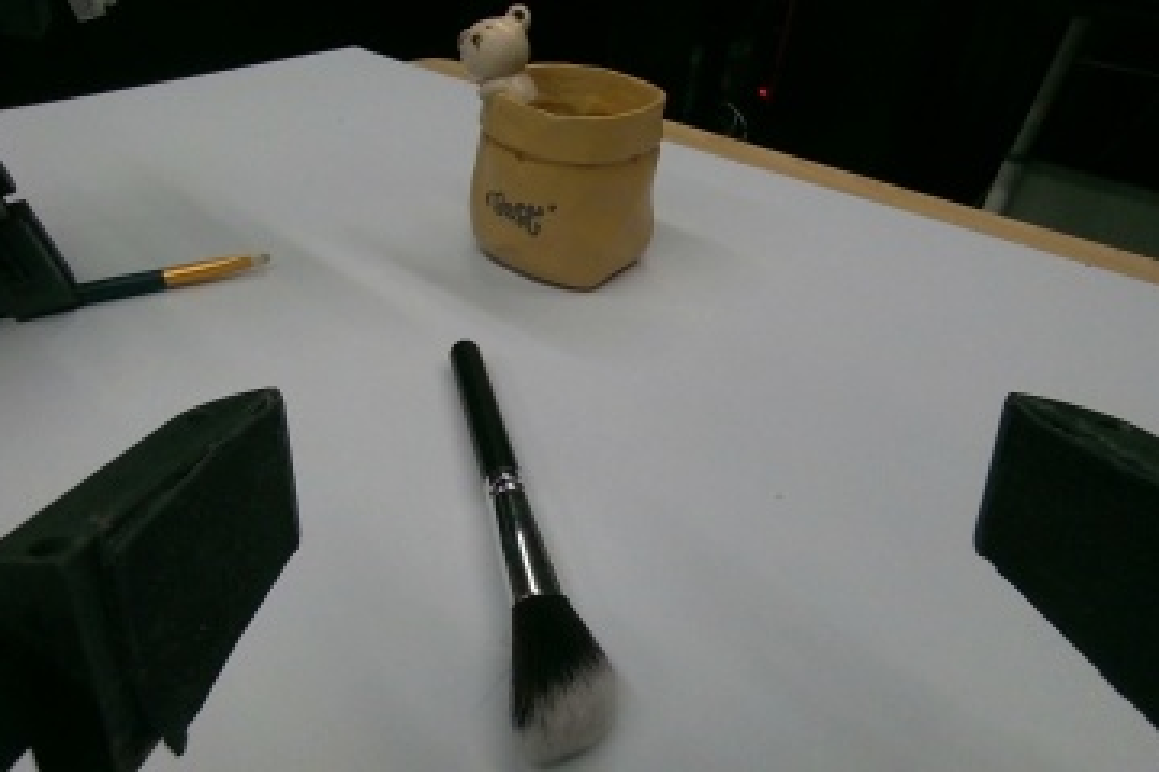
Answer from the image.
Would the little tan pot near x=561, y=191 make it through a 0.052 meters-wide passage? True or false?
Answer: false
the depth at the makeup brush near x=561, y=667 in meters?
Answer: It's roughly 0.149 meters from the lens.
